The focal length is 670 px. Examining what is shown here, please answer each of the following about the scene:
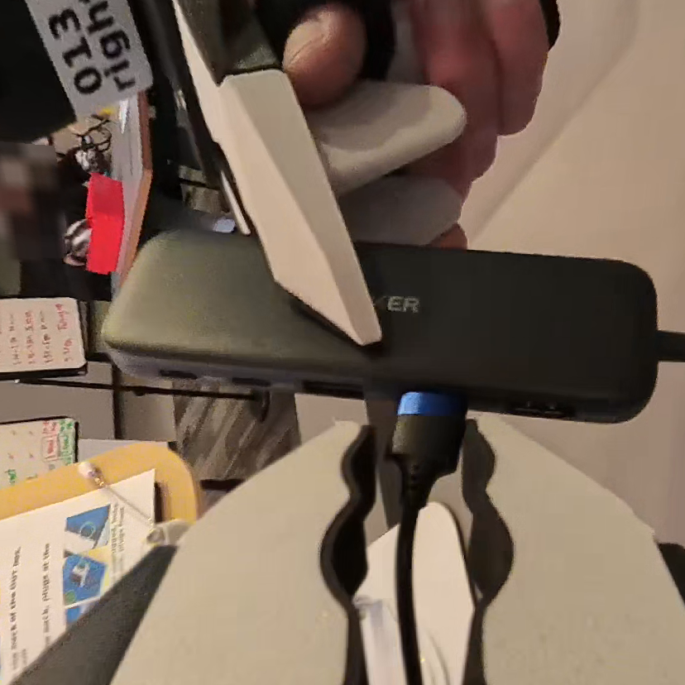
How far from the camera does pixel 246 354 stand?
0.482 feet

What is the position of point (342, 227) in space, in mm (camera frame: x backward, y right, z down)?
(-148, 1, -21)

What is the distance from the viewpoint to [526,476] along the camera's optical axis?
0.102m

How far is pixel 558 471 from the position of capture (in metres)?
0.103

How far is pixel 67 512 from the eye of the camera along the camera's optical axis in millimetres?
416

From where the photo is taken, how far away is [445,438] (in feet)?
0.427

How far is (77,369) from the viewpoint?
165.5cm

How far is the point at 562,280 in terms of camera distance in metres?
0.143

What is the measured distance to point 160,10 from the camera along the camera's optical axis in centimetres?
20.2

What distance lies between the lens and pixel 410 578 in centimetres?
13.1
